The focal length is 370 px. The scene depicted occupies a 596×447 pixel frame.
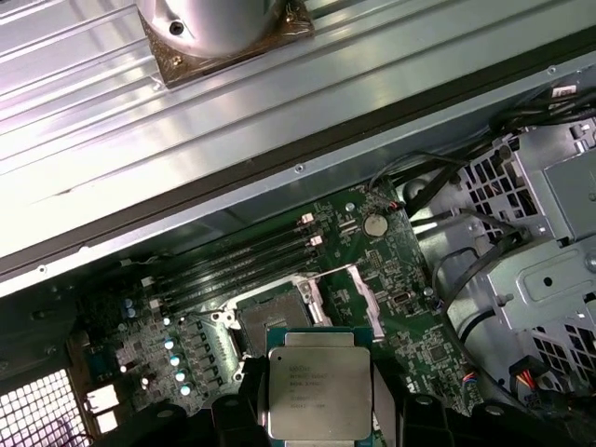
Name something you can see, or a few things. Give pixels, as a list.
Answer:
- cpu cover (369, 303)

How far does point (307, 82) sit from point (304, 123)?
0.140ft

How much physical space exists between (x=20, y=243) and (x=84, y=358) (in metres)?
0.146

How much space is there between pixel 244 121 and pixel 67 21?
8.61 inches

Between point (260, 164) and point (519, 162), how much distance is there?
18.4 cm

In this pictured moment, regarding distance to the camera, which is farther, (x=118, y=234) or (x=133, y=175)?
(x=133, y=175)

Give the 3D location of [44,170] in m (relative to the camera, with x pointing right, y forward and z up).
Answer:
(-0.257, 0.368, 0.058)

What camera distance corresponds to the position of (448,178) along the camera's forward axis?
1.096 ft

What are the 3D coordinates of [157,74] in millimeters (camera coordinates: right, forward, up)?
(-144, 374, 157)

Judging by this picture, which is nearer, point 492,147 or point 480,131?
point 492,147

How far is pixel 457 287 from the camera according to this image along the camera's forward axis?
0.880 ft

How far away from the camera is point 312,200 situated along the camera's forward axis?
33.1 centimetres

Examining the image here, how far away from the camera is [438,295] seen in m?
0.329

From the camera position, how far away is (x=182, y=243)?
312 mm

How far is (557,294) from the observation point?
0.239m

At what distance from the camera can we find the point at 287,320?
0.319m

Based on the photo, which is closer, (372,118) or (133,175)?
(372,118)

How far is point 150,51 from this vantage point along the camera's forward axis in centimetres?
37.7
